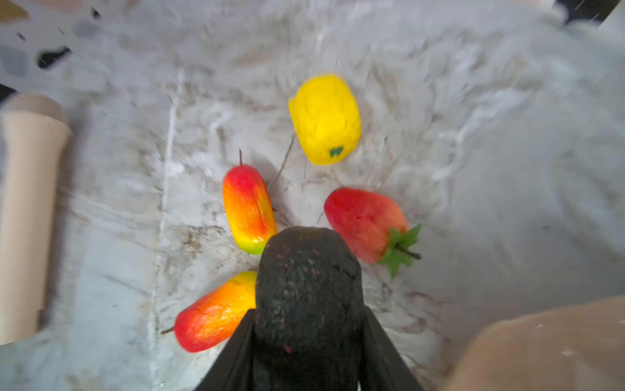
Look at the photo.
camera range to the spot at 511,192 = 21.1 cm
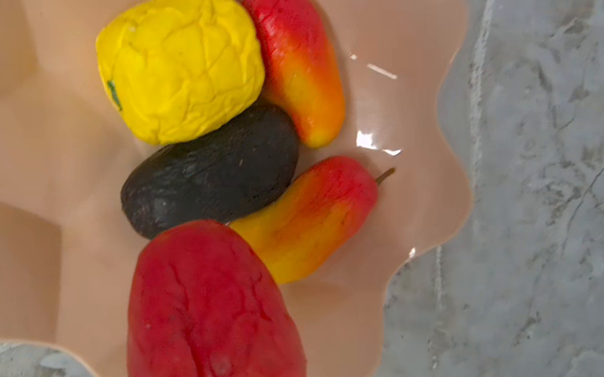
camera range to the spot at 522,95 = 34.6 cm
